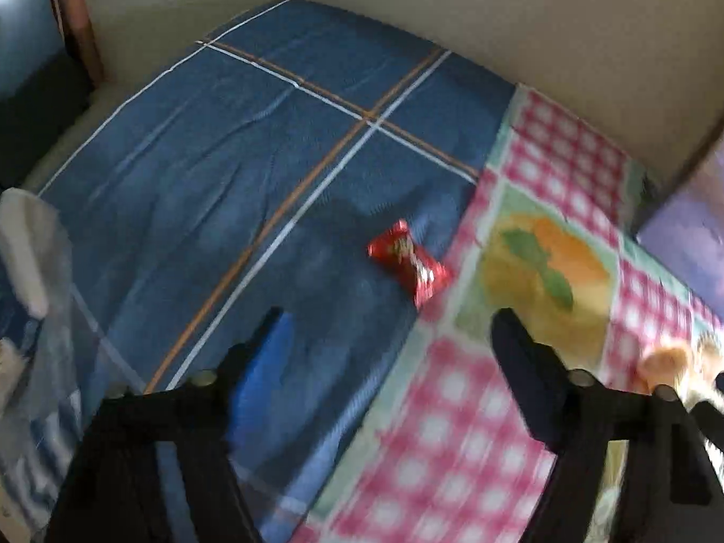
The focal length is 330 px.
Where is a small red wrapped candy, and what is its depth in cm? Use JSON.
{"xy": [410, 260], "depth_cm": 16.9}
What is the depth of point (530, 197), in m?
0.225
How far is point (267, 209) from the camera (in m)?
0.182
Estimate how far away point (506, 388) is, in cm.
15.8
